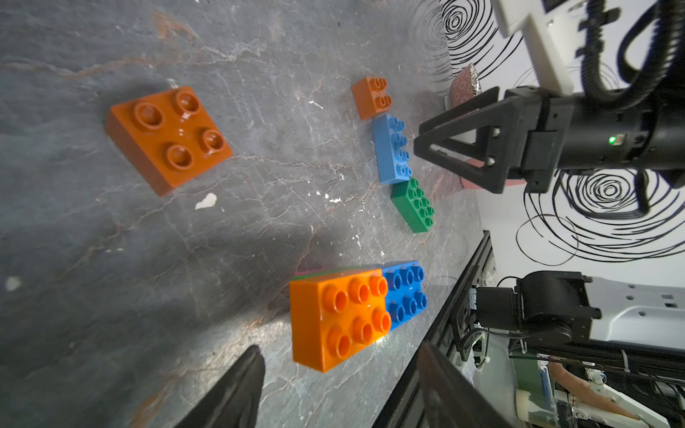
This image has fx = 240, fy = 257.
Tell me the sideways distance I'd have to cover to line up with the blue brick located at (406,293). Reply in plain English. For the blue brick located at (406,293): 4.2 cm to the right.
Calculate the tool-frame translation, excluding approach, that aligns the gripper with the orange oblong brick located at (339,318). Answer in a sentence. I'd say 0.0 cm to the right and 0.8 cm up.
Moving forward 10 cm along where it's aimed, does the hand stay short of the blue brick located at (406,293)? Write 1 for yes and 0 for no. 0
